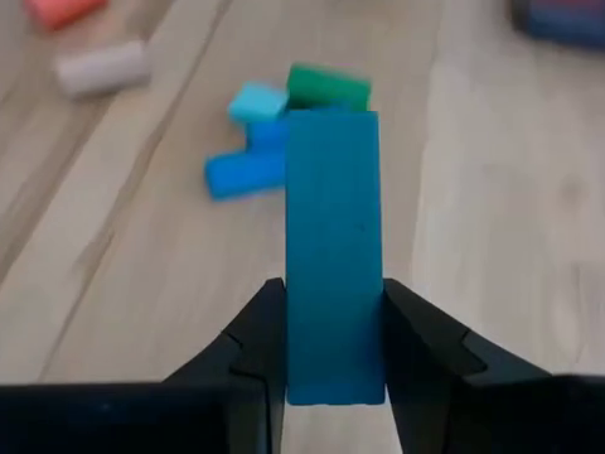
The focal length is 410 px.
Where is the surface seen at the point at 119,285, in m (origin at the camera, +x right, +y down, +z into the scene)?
(-0.107, 0.034, 0.235)

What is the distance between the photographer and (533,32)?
1.266 feet

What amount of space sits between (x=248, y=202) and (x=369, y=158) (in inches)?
6.92

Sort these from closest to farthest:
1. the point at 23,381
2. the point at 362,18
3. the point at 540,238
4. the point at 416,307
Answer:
the point at 416,307 → the point at 23,381 → the point at 540,238 → the point at 362,18

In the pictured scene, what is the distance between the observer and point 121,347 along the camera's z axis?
0.721ft

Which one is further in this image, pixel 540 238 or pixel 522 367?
pixel 540 238

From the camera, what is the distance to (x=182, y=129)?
0.29 m

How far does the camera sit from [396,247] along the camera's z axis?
0.27 meters

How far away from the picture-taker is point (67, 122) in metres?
0.28

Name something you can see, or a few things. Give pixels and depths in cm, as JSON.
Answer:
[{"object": "long teal bar", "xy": [330, 252], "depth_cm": 10.0}]

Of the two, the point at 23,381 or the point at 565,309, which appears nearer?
the point at 23,381

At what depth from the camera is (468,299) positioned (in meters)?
0.26

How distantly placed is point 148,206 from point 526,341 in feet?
0.83

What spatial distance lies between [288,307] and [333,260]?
1.6 centimetres

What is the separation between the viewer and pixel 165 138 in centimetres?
28.8

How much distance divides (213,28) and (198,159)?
0.454ft

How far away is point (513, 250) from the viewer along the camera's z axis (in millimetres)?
281

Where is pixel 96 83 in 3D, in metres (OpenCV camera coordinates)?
(-0.147, -0.102, 0.286)
